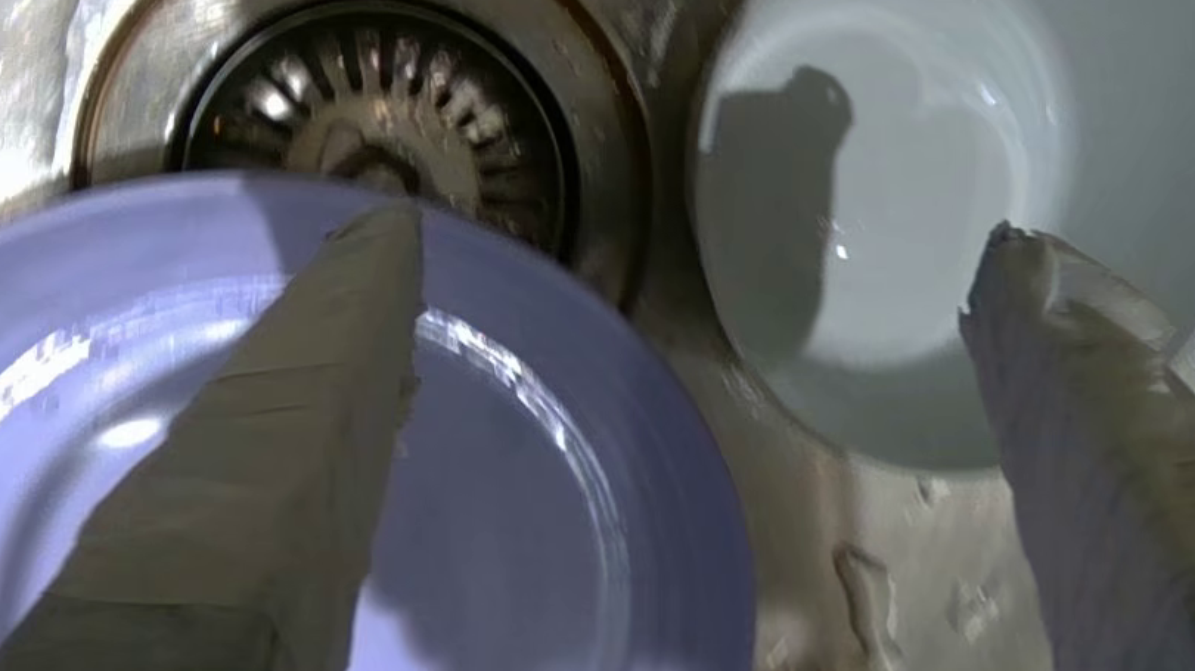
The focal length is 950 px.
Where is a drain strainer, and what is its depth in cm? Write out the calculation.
Position in the image: (371, 93)
Endpoints: (224, 67), (560, 146)
Apparent span = √((560 - 224)² + (146 - 67)²) = 345 px
Actual span ≈ 6.9 cm
Distance = focal length · actual span / apparent span = 950 · 6.9 / 345 = 19.0 cm
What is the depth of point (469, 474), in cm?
20.0
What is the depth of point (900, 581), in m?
0.233
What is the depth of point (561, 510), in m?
0.203
